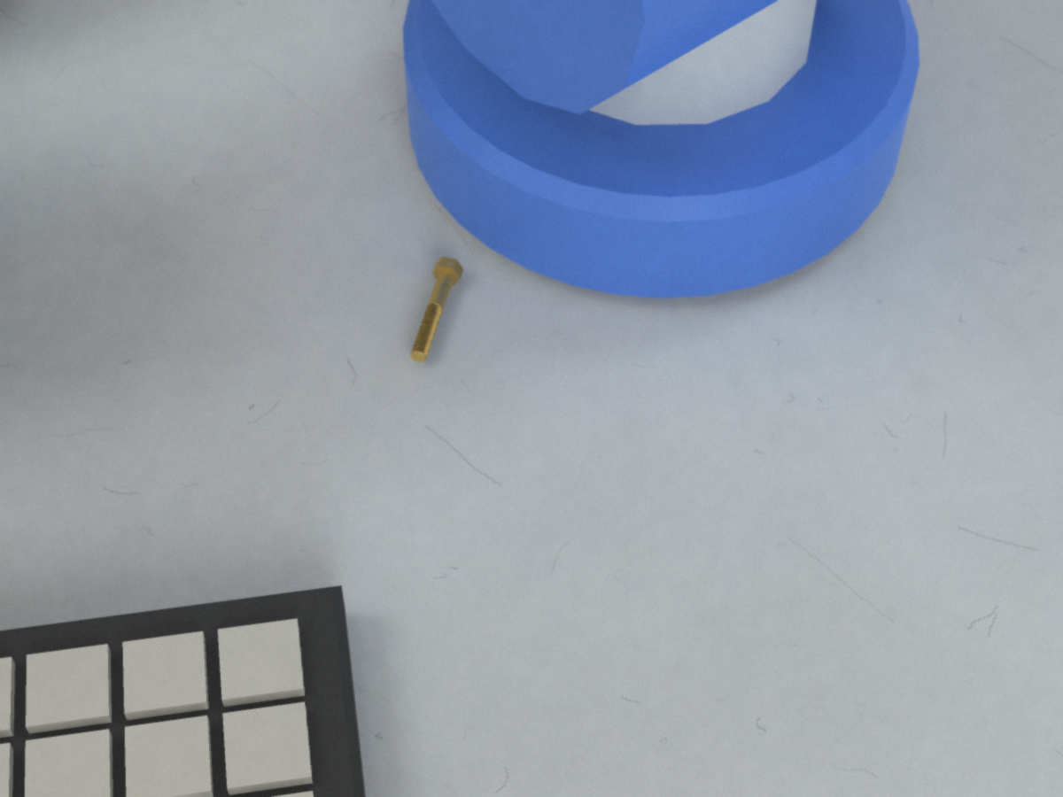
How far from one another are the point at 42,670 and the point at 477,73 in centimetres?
17.6

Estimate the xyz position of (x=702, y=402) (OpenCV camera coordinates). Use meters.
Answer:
(0.040, 0.001, 0.417)

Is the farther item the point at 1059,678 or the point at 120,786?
the point at 1059,678

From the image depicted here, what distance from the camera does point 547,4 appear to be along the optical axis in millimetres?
379

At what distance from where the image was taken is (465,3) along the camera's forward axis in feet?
1.338

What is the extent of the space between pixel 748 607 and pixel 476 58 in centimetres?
15.1

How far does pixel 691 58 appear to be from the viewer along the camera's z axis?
407 millimetres

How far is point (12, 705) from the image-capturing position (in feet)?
1.157

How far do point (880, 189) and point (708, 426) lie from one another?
3.18 inches

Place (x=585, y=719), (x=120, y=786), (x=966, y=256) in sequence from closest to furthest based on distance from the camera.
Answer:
1. (x=120, y=786)
2. (x=585, y=719)
3. (x=966, y=256)

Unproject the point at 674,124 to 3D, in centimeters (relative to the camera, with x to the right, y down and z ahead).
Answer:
(3.4, -6.5, 42.3)

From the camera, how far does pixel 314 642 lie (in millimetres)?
363

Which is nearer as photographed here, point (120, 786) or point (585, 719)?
point (120, 786)

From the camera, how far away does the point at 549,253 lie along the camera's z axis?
0.428 metres

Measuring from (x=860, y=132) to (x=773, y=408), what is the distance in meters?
0.069

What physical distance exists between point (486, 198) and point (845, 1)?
0.106 meters

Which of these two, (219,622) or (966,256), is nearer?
(219,622)

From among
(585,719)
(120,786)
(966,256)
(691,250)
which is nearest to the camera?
(120,786)

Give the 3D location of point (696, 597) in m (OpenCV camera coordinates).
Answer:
(0.036, 0.043, 0.385)

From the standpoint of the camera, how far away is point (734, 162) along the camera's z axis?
0.415m

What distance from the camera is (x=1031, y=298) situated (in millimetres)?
436

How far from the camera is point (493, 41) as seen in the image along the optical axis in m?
0.406

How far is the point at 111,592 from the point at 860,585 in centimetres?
16.2
